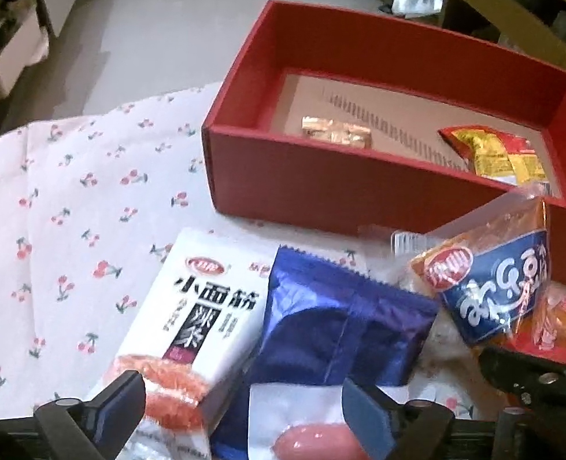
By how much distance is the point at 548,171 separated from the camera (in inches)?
12.65

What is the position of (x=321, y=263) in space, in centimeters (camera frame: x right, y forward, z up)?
(1.7, 19.8, -1.5)

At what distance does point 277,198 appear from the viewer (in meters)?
0.250

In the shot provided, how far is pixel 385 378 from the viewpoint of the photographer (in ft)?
0.583

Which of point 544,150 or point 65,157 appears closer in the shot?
point 65,157

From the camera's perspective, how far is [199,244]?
0.246 metres

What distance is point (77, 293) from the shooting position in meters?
0.231

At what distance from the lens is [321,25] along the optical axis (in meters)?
0.339

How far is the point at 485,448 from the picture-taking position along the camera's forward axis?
8.4 cm

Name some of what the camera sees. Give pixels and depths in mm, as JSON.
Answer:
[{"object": "sausage pack", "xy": [315, 456], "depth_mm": 157}, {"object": "orange-blue bag", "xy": [496, 284], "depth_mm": 176}, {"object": "yellow-red packet", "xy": [494, 155], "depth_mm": 288}, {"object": "white packet", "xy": [198, 325], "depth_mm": 201}, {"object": "tablecloth", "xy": [33, 263], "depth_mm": 240}, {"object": "red box", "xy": [339, 191], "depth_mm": 236}]

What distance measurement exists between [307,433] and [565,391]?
102 millimetres

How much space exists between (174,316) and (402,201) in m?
0.134

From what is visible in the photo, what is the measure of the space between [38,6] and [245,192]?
84.2cm

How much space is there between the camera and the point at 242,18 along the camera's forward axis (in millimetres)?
1085

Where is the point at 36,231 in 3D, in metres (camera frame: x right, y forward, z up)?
(-0.162, 0.254, 0.003)

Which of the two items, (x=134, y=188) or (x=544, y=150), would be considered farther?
(x=544, y=150)

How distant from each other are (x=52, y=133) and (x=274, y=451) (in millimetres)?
292

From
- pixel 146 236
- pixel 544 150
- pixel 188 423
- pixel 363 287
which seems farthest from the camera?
pixel 544 150
